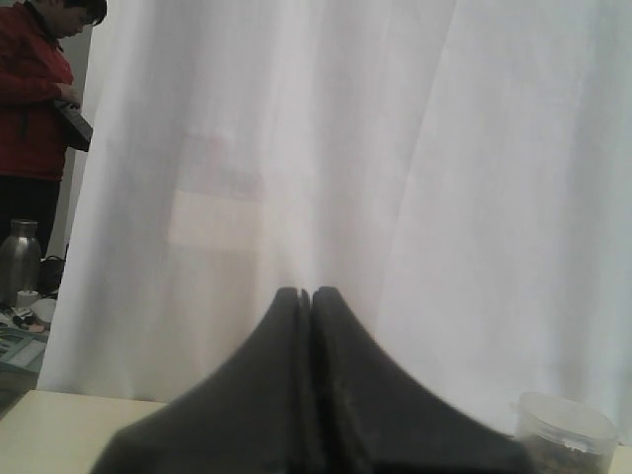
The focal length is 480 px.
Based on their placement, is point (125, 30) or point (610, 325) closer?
point (125, 30)

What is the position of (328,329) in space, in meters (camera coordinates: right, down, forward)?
(0.003, 0.022, 0.093)

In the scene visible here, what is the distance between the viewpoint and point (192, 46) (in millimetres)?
618

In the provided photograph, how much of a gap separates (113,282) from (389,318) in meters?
0.375

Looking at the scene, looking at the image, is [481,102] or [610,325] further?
[610,325]

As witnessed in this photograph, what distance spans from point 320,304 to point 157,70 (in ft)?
1.910

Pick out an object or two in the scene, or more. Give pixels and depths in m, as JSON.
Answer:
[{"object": "white curtain", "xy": [415, 148], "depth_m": 0.675}]

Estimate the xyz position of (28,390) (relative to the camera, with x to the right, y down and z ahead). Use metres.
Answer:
(-0.365, 0.225, 0.628)

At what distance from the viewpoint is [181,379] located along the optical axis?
2.158ft

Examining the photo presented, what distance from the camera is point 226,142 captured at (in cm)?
63.4

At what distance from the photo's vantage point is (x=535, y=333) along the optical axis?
750 mm

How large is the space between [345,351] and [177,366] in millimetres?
627

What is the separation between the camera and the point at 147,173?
62.4 centimetres

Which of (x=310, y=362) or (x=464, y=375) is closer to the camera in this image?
(x=310, y=362)

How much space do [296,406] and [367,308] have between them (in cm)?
62.4

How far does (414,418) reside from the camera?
0.205 feet

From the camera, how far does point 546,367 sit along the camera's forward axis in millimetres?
762

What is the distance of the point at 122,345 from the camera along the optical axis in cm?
64.4
